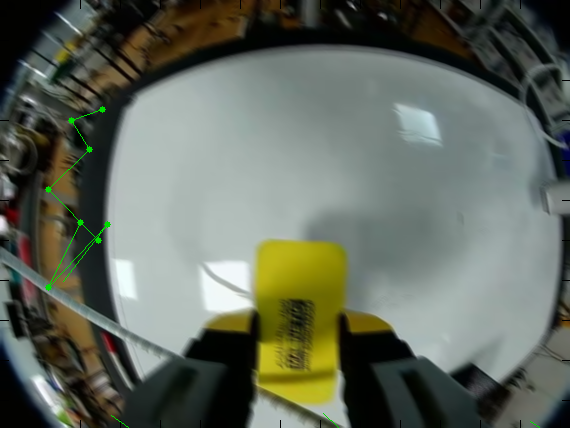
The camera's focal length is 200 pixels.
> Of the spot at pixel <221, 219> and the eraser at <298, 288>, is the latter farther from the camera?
Nope
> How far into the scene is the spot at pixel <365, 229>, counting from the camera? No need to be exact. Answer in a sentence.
The camera is separated from the spot at pixel <365, 229> by 7 in.
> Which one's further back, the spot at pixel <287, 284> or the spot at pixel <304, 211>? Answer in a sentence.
Of the spot at pixel <287, 284> and the spot at pixel <304, 211>, the camera is farther from the spot at pixel <304, 211>.
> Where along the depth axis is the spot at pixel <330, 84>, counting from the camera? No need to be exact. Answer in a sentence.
The spot at pixel <330, 84> has a depth from the camera of 8 in.
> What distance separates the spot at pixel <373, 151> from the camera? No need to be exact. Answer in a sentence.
Relative to the camera, the spot at pixel <373, 151> sits at a depth of 7 in.
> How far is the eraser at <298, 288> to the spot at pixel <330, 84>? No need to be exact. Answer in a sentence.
The distance from the eraser at <298, 288> to the spot at pixel <330, 84> is 8 in.
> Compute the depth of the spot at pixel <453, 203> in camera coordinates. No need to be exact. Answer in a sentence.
The spot at pixel <453, 203> lies at roughly 6 in from the camera.
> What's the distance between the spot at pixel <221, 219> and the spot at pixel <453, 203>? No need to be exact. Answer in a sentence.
A straight line from the spot at pixel <221, 219> to the spot at pixel <453, 203> would be 10 in long.
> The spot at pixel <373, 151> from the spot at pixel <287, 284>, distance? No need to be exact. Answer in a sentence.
The real-world distance between the spot at pixel <373, 151> and the spot at pixel <287, 284> is approximately 6 in.
